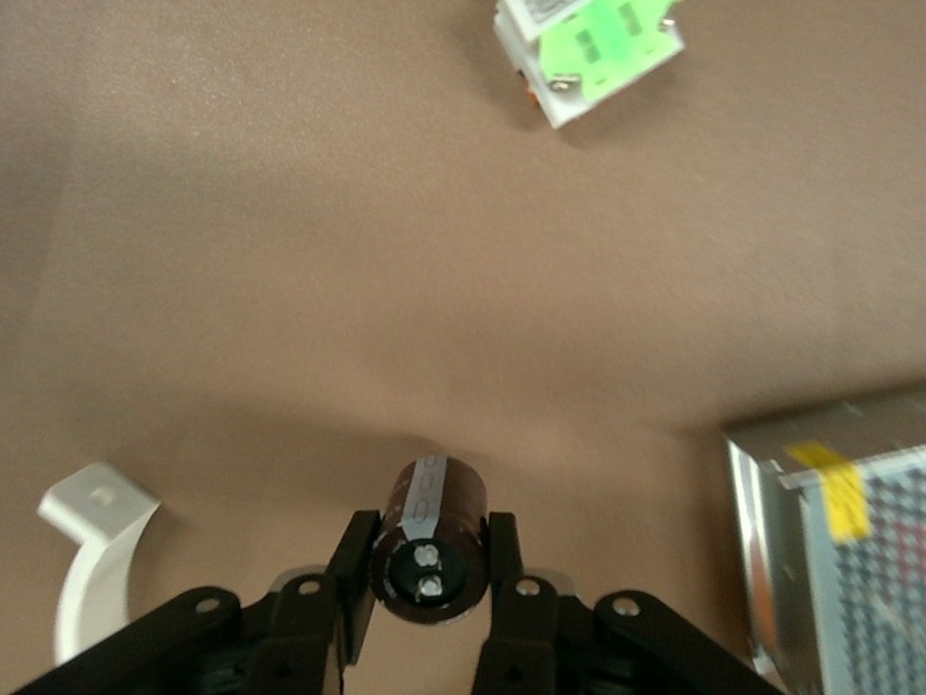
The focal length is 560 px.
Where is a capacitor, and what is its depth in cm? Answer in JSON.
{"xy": [428, 563], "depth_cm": 13.6}
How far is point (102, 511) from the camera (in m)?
0.176
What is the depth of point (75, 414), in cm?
18.7
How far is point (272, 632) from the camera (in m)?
0.098
